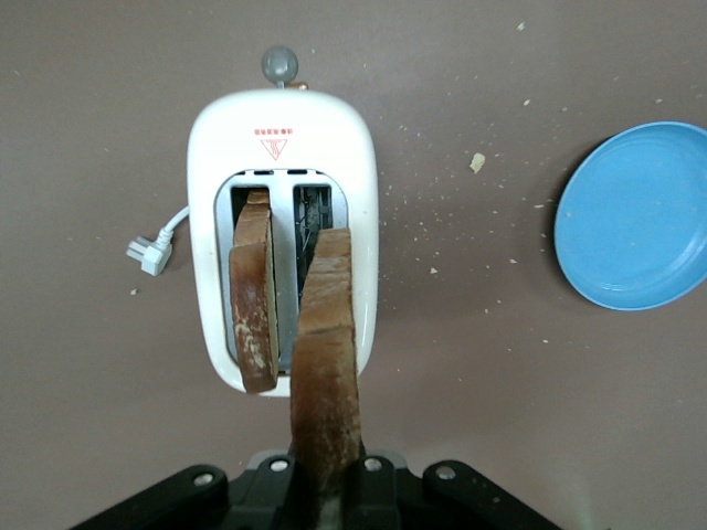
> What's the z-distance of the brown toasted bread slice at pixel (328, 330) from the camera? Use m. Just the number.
0.124
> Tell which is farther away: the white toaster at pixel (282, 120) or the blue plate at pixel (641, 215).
blue plate
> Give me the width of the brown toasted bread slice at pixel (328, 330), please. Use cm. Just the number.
1.8
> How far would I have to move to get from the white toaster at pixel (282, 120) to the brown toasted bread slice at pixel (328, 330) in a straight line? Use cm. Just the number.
18.6
